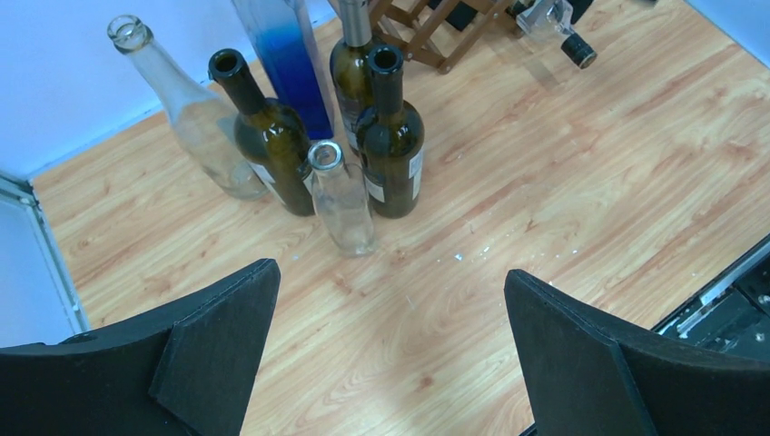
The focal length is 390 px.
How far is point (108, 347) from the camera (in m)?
0.066
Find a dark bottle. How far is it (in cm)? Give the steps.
Position in the image: (271, 135)
Endpoints: (238, 146), (298, 116)
Size in the image = sqrt((298 - 238)**2 + (146 - 116)**2) = 67 px
Physical size ~ 7.0 cm
Distance from the camera = focal length * physical size / size in the image = 390 * 7.0 / 67 = 40.7 cm
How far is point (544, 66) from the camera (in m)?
0.660
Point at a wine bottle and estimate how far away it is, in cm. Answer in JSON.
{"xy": [351, 77], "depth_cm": 43.3}
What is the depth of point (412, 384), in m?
0.507
